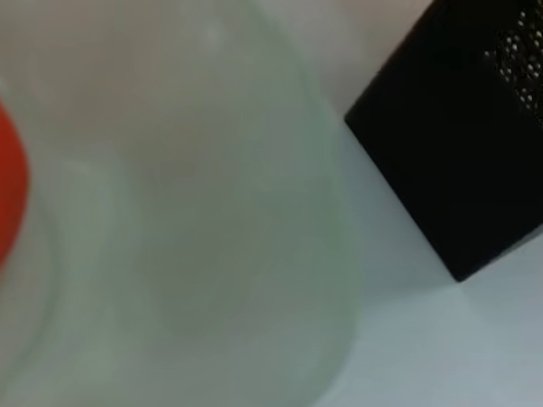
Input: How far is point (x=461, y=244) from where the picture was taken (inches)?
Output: I'd estimate 10.8 inches.
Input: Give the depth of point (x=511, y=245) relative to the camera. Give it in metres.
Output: 0.258 metres, roughly.
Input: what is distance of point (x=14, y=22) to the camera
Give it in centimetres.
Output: It's roughly 25.3 centimetres from the lens.
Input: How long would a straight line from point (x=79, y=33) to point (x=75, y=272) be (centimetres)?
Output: About 7.1 centimetres apart.
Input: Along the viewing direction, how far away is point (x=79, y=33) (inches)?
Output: It's roughly 9.9 inches from the lens.
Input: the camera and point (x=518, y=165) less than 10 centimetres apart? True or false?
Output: False
